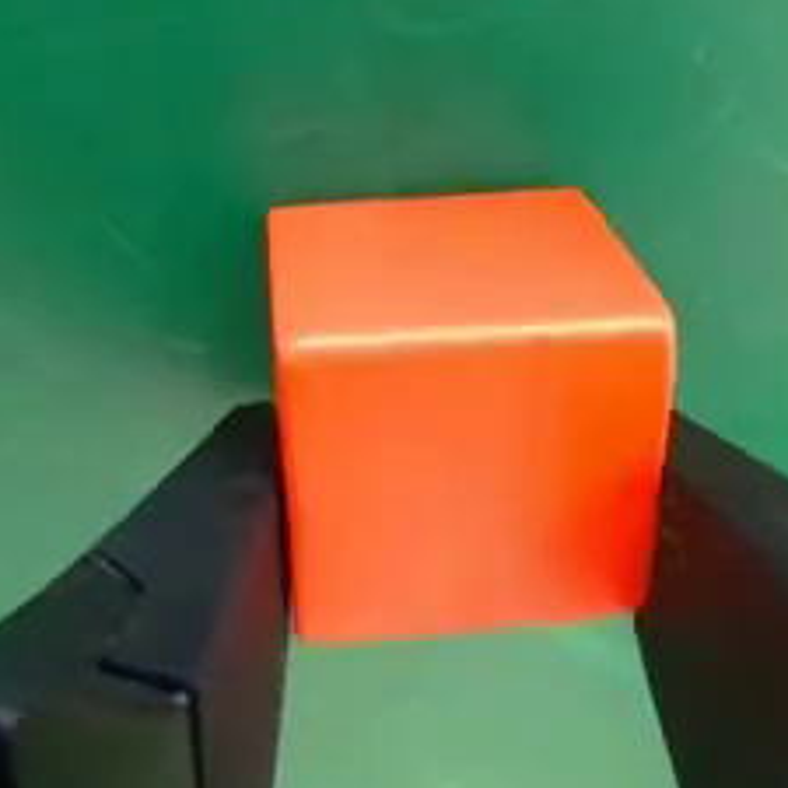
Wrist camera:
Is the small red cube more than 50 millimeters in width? Nope
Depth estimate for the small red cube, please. 89 millimeters
